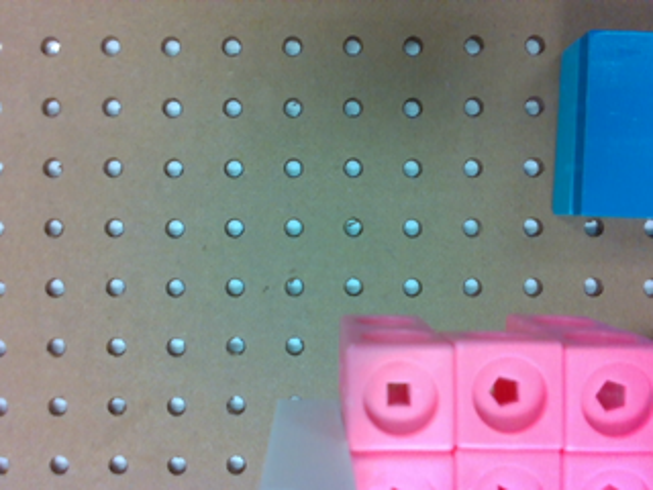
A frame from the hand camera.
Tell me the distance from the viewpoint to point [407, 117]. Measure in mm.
Approximately 264 mm
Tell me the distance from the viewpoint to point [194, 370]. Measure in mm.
Approximately 267 mm
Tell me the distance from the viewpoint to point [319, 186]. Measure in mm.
Approximately 265 mm
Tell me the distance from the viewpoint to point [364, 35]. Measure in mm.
Approximately 263 mm
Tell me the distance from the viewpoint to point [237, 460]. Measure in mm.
Approximately 269 mm
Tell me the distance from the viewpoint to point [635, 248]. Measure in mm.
Approximately 266 mm
